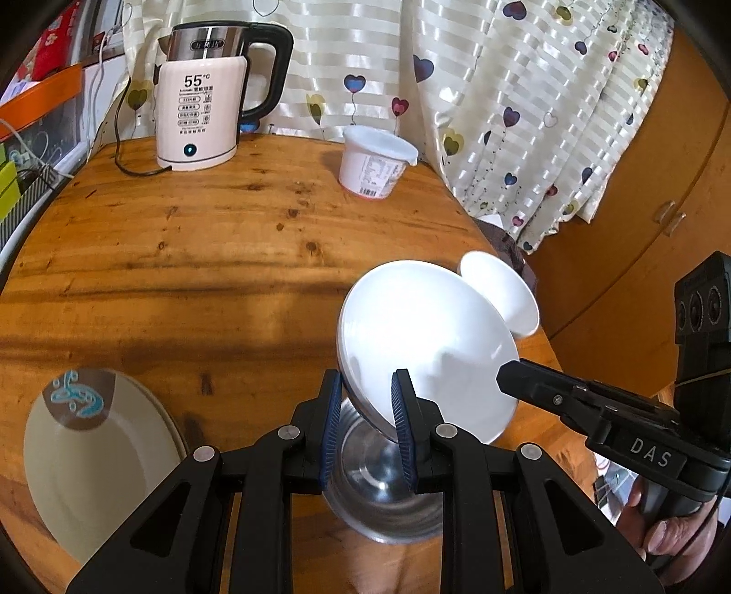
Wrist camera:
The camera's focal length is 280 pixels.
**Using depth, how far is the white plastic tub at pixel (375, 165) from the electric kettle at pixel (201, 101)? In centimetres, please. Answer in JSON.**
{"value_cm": 27.0}

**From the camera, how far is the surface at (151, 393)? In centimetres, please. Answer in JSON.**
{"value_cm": 14.5}

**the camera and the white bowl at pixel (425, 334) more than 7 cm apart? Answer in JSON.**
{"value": true}

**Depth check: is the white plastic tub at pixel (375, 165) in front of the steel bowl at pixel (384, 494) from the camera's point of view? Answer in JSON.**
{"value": false}

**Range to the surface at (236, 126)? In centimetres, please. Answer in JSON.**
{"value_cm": 35.1}

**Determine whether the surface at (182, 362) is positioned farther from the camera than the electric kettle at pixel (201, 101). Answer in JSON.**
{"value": false}

